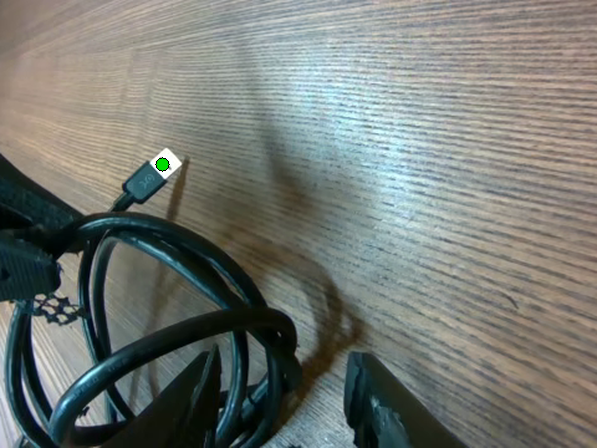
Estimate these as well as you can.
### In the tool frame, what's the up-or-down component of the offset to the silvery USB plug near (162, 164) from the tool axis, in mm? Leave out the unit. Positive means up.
9

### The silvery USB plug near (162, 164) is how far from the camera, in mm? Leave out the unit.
217

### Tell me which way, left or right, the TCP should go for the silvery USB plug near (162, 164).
left

